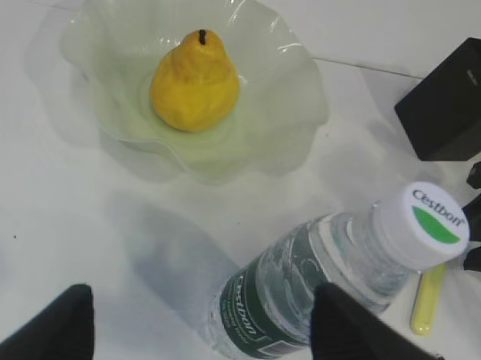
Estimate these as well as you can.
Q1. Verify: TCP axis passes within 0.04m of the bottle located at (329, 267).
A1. no

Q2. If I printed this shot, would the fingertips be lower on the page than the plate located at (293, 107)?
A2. yes

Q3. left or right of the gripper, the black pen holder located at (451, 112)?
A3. right

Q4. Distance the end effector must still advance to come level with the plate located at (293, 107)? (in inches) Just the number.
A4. 11.8

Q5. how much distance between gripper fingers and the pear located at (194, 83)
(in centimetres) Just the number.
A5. 24.0

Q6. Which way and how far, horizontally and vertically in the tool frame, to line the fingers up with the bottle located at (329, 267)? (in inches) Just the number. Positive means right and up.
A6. (2.2, -1.0)

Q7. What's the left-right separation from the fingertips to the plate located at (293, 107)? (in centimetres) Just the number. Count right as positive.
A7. 8.3

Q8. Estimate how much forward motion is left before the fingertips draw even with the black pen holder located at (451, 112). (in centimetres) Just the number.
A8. 33.3

